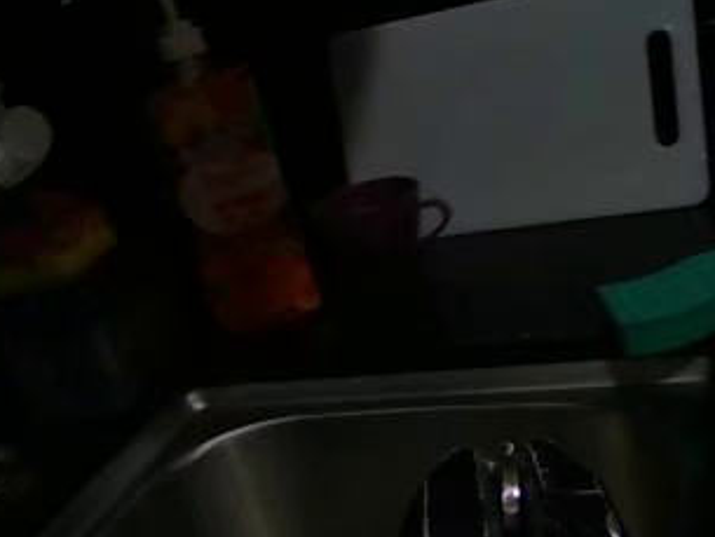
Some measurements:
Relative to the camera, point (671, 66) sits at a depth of 0.719 m.
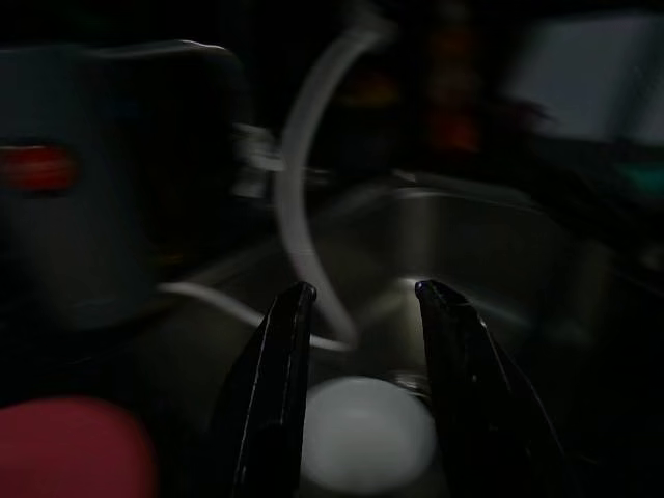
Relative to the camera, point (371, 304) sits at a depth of 0.659 m.
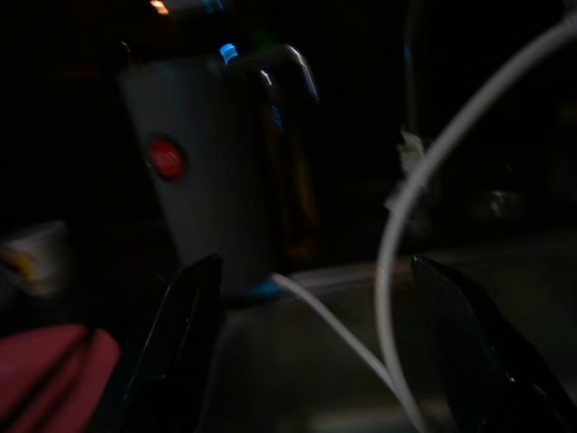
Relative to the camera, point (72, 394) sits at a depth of 0.275 m.
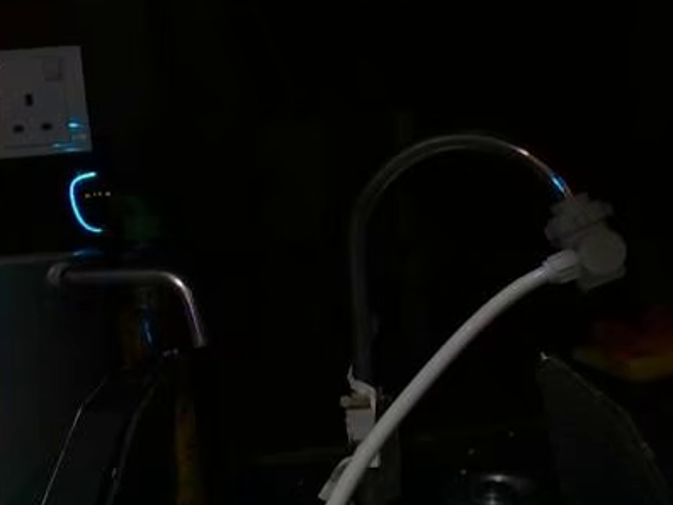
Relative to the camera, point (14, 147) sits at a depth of 0.498 m.
